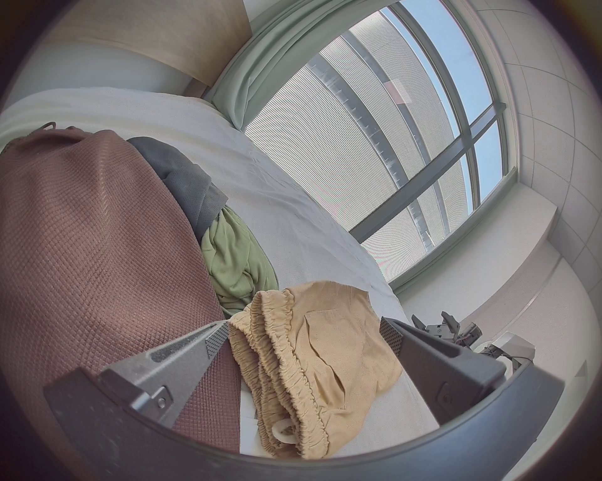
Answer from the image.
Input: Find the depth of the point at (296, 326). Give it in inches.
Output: 5.7 in.
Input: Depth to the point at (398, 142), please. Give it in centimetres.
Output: 107.0 cm.
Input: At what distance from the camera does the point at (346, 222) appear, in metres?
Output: 1.479 m.
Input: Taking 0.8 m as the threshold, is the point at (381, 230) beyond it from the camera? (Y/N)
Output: Y.
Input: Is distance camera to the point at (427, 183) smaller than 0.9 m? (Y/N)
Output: N.
